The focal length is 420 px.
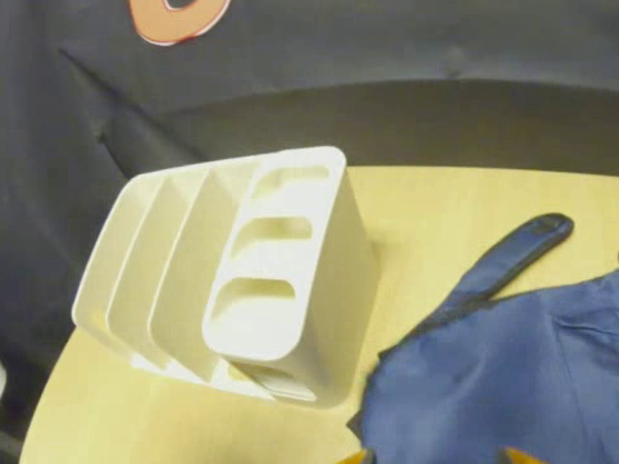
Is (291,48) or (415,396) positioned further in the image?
(291,48)

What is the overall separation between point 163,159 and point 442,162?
0.67 m

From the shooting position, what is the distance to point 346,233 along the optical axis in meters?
0.45

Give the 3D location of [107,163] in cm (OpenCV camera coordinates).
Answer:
(-52.3, -21.6, 97.6)

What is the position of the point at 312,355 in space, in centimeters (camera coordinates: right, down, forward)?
(0.0, 12.3, 36.4)

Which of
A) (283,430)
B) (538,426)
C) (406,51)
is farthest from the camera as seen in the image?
(406,51)

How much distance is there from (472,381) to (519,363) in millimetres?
50

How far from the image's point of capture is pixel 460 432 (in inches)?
12.22

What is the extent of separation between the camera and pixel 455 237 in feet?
1.87

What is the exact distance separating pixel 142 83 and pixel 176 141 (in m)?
0.19

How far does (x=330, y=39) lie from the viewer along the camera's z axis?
1.987 ft

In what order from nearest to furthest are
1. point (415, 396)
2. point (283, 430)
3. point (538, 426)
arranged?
point (538, 426) → point (415, 396) → point (283, 430)

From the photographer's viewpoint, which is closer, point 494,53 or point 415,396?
point 415,396

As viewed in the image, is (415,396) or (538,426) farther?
(415,396)

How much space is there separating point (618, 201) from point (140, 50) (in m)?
0.90

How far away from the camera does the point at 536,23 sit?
0.43 m

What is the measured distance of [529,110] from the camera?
536 mm

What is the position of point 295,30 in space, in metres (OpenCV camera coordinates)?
(-0.047, -0.368, 0.614)

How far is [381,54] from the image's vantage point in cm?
58.3

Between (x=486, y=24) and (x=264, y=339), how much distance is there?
50.4 centimetres

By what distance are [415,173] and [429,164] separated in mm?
34

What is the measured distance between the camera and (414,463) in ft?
0.99

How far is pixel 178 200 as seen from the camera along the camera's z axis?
0.59 m
